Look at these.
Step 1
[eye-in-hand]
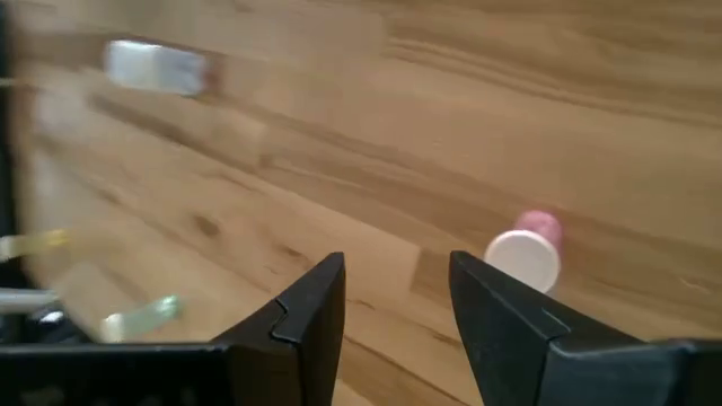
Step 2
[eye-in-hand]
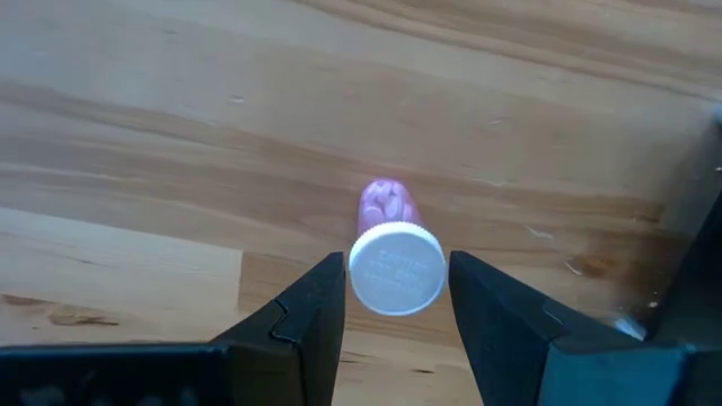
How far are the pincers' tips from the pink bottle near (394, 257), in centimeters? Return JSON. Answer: {"value_cm": 1.5}
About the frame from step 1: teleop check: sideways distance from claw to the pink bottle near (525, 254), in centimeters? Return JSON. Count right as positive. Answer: {"right_cm": 5.2}
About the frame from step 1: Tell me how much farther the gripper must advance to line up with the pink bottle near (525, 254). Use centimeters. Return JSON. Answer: {"value_cm": 3.4}
